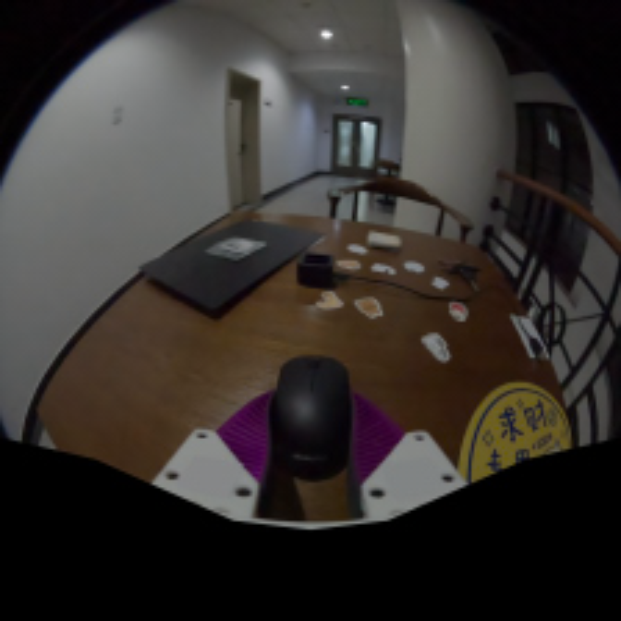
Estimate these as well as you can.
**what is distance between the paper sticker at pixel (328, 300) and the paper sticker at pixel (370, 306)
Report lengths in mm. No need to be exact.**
56 mm.

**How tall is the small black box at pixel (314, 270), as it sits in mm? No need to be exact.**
30 mm.

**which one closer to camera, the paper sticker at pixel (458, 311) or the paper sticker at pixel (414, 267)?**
The paper sticker at pixel (458, 311).

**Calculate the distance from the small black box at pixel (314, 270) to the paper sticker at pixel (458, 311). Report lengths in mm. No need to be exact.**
222 mm.

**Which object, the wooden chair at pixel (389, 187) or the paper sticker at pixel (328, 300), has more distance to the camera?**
The wooden chair.

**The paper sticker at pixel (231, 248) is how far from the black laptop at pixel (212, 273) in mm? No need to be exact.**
91 mm.

